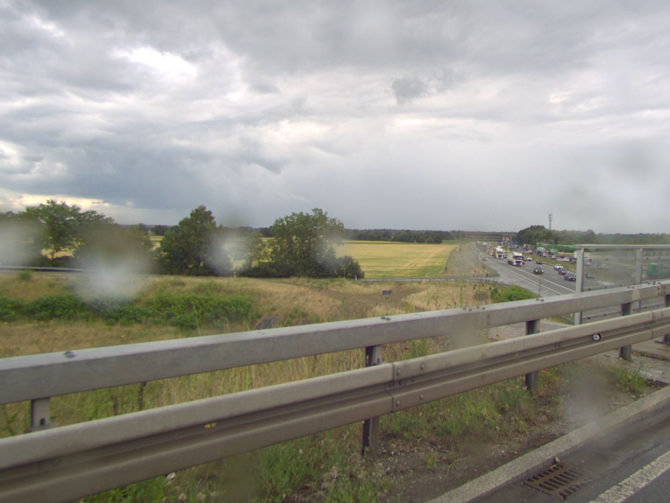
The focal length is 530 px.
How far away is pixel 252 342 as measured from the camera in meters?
60.6

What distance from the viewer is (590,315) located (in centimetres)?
735

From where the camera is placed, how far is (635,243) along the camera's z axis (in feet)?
26.8

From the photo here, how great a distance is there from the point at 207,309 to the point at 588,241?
69110mm

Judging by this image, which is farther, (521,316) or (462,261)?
(521,316)

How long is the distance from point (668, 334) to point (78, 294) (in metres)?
83.1

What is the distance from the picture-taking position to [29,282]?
262 feet

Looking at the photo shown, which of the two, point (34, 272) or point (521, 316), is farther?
point (34, 272)

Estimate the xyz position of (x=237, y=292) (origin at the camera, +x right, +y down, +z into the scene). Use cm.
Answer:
(-1378, 557, 7612)

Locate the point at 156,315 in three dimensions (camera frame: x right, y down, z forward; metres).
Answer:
(-24.40, 8.36, 73.75)

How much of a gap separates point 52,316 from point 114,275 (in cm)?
1063

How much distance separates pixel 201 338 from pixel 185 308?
1203cm

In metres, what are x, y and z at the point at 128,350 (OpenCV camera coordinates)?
(-21.47, 9.88, 56.38)

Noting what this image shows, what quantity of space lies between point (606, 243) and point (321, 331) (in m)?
53.5

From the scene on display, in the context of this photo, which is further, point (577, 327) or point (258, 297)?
point (258, 297)

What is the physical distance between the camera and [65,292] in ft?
256

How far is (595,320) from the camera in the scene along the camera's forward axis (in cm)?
747

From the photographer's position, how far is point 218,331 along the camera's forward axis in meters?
65.6

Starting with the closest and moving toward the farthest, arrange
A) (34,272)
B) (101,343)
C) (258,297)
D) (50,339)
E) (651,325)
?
(651,325) < (101,343) < (50,339) < (258,297) < (34,272)

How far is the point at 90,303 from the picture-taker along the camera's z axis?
2965 inches

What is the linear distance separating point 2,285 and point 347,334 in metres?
53.6

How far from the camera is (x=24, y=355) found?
5307cm

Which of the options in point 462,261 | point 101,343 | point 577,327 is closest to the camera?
point 577,327
